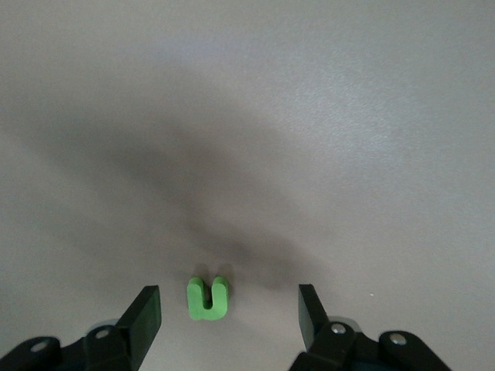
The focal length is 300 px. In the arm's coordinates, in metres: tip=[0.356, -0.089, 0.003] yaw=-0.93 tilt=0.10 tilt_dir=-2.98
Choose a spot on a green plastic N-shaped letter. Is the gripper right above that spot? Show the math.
Green plastic N-shaped letter: at (212, 309)
Going straight down, the gripper lands at: (231, 284)
Gap right in the picture ≈ -0.011 m
Gap up in the picture ≈ -0.013 m
Picture right, in the arm's axes = (cos(yaw), sin(yaw)) = (cos(-0.93), sin(-0.93)) = (0.598, -0.802)
Picture up, in the arm's axes = (-sin(yaw), cos(yaw)) = (0.802, 0.598)
Move = gap right · picture right + gap up · picture up = -0.011 · (0.598, -0.802) + (-0.013) · (0.802, 0.598) = (-0.017, 0.001) m
Target = tip + move = (0.356, -0.089) + (-0.017, 0.001) = (0.339, -0.088) m
Length of the move = √((-0.017)² + 0.001²) = 0.017 m
Lined up (within 0.02 m)? 0.017 < 0.02, so yes
